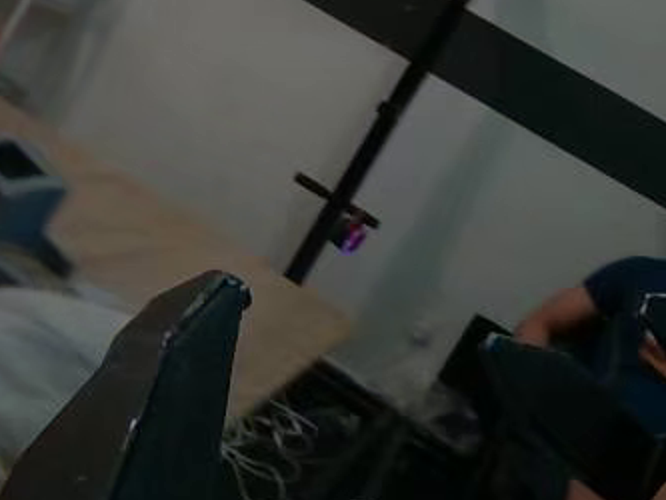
(1) Which one is less deep in the scene, point [535, 433] or point [59, 497]?
Solution: point [59, 497]
(2) the depth at point [131, 393]? No need to be exact.
Solution: around 0.08 m
(3) Calculate the distance from point [131, 393] to point [27, 187]. No need to be exact.
Solution: around 0.43 m
(4) Determine the distance from point [535, 433] to point [143, 485]. No need to be exact.
Solution: around 0.21 m
(5) camera distance: point [591, 443] less than point [143, 485]? Answer yes or no.
Solution: no
(6) what is distance of point [529, 407] to the camera
No need to be exact.
Solution: around 0.26 m
